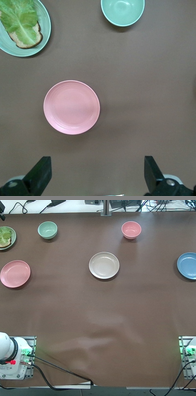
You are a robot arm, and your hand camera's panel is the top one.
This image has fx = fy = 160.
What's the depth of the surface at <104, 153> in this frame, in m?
0.623 meters
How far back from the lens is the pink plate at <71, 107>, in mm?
590 millimeters
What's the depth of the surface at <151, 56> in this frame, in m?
0.555 meters
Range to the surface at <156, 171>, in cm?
11.6 centimeters
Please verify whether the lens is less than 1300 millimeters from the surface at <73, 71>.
yes
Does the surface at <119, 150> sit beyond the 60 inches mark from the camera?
no
